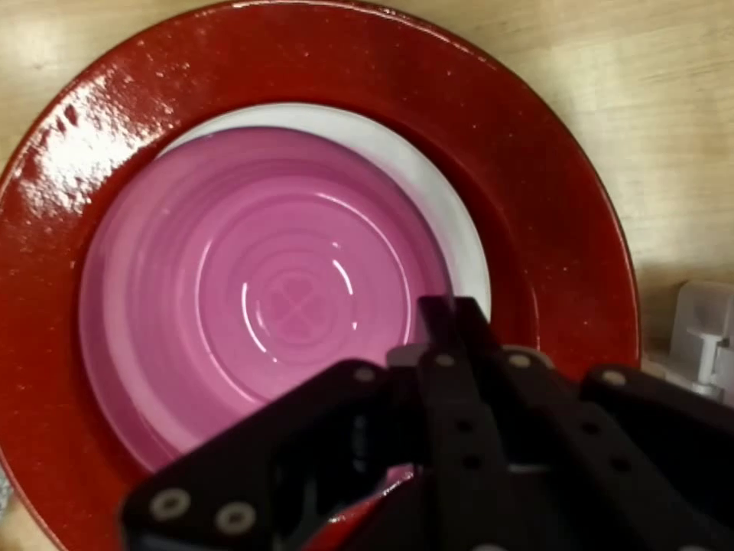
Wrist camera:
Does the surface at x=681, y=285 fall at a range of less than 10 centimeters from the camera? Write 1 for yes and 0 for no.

0

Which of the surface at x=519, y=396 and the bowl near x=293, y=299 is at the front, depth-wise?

the surface at x=519, y=396

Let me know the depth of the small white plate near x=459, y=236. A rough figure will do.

Estimated at 21 centimeters.

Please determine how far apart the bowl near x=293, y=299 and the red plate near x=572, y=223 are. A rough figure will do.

Looks like 11 centimeters.

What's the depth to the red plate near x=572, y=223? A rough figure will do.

The depth is 20 centimeters.

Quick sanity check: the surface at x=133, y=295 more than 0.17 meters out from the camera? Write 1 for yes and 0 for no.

1

